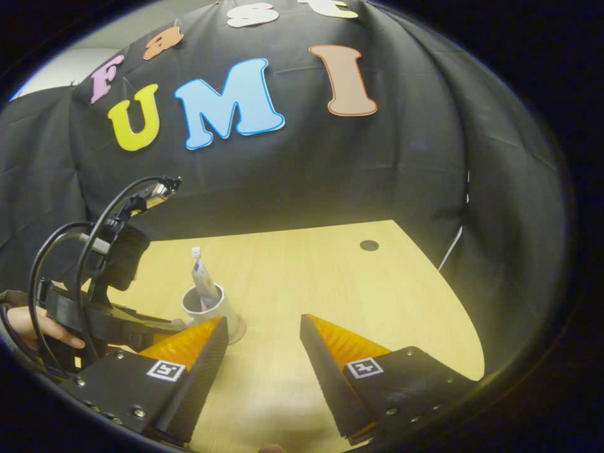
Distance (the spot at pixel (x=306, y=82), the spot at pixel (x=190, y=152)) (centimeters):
46
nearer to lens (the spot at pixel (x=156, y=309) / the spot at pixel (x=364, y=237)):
spot at pixel (x=156, y=309)
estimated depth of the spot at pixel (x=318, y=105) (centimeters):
47
